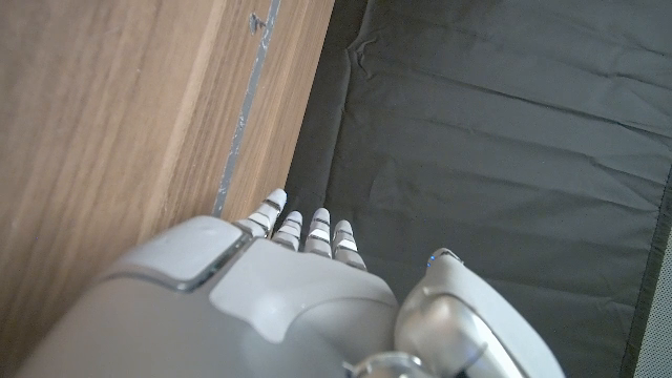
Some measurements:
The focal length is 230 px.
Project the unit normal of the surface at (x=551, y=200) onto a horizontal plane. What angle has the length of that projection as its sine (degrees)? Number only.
88

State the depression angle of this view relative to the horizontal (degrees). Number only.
1

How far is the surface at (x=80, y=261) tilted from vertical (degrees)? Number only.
90

